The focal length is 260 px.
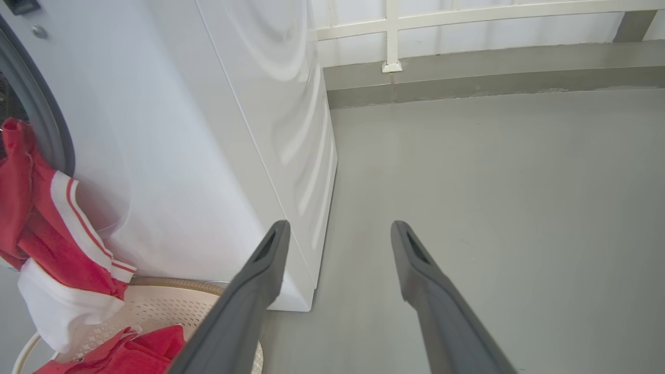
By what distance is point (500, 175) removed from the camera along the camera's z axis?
62.5cm

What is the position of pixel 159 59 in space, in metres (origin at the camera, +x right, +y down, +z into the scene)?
(-0.105, -0.076, 0.151)

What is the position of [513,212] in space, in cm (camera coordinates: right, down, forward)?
(38.6, 5.8, 53.9)

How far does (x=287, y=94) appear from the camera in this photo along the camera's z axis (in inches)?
13.71

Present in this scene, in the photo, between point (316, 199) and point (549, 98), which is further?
point (549, 98)

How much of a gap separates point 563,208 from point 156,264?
2.485ft

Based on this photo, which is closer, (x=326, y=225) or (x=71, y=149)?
(x=71, y=149)

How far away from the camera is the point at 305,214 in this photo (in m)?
0.421

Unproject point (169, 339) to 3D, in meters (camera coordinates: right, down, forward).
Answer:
(-0.249, 0.237, 0.381)

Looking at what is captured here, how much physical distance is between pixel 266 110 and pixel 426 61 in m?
0.971

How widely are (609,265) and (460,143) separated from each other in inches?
16.90

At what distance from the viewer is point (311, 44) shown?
1.572ft

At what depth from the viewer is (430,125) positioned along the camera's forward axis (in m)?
0.827

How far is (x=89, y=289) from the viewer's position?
0.294 metres

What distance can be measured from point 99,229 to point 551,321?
668mm

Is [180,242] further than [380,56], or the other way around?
[380,56]

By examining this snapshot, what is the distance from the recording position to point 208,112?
18.9 cm

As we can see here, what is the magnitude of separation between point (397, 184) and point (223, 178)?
51.4cm

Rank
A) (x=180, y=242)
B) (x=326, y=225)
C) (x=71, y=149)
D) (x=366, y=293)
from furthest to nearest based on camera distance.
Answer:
1. (x=326, y=225)
2. (x=366, y=293)
3. (x=180, y=242)
4. (x=71, y=149)

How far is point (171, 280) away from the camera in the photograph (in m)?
0.375

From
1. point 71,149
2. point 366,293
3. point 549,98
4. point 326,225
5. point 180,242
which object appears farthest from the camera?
point 549,98

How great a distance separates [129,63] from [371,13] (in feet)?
3.178

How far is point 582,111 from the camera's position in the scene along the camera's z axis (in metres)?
0.761
